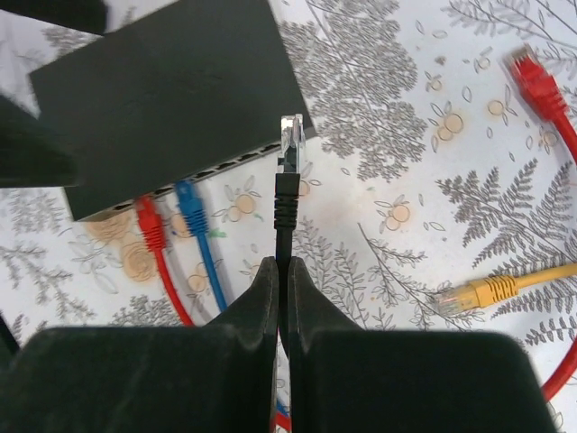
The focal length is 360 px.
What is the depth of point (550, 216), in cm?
19.5
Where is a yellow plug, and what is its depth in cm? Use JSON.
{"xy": [480, 293], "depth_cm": 19.9}
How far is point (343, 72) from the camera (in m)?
0.214
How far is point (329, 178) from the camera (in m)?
0.216
